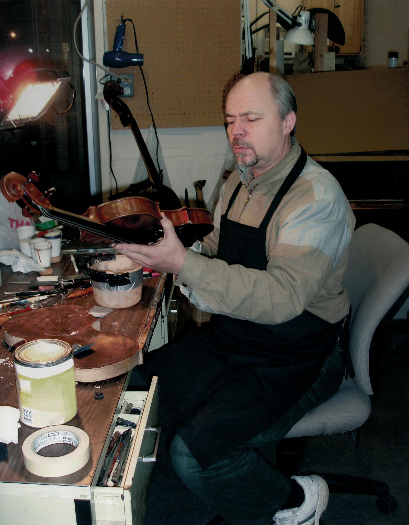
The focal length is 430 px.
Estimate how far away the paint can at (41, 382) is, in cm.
89.9
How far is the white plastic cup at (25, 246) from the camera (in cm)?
207.0
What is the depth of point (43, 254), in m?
1.963
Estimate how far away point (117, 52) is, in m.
2.572
